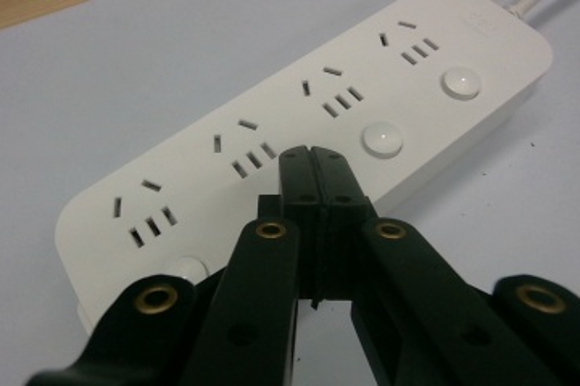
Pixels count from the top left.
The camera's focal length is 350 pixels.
(1) Would shoving the power strip rightward bring it closer to the middle of the picture? Return JSON.
Solution: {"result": "no"}
(2) Hit the power strip sideways toward the nearest side edge of the frame. Which way is that, left or right? Return JSON.
Solution: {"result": "right"}
